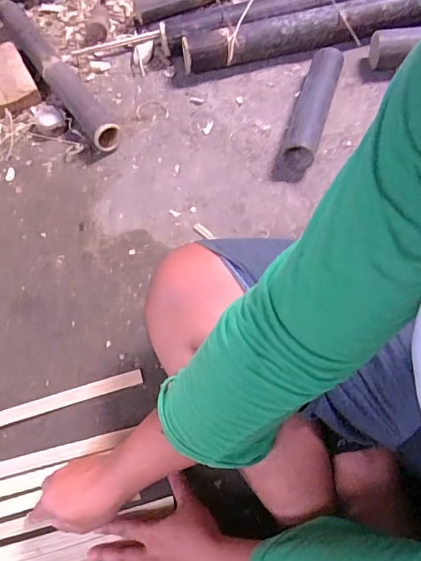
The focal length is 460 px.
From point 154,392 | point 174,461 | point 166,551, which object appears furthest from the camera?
point 154,392

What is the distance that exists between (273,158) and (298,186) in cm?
7.6

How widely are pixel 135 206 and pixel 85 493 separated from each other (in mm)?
482

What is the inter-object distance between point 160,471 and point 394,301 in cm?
30.1

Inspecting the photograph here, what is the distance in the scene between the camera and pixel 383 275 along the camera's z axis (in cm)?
30.8

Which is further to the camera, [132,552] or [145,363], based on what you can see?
[145,363]

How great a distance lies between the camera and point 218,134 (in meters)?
0.884

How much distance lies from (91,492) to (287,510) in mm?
212

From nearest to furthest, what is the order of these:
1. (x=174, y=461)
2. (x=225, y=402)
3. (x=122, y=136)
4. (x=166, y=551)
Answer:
(x=225, y=402) → (x=174, y=461) → (x=166, y=551) → (x=122, y=136)

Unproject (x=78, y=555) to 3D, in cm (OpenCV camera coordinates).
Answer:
(-16.8, 34.9, 58.1)

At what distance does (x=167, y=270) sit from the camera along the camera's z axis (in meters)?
0.533

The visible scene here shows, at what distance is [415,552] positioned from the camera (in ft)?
1.215

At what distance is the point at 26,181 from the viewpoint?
2.838 ft

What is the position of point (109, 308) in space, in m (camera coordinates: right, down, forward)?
(-0.160, 0.044, 0.735)

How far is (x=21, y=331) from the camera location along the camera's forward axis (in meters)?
0.727

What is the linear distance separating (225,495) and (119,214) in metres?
0.484

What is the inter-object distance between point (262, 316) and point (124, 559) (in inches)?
15.50

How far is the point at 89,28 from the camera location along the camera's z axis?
1015mm

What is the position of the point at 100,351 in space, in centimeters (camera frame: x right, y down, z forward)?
(-16.8, 10.8, 70.5)

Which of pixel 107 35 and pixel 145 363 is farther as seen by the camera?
pixel 107 35

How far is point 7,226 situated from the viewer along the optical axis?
2.717ft

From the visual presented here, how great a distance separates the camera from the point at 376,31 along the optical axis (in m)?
0.885
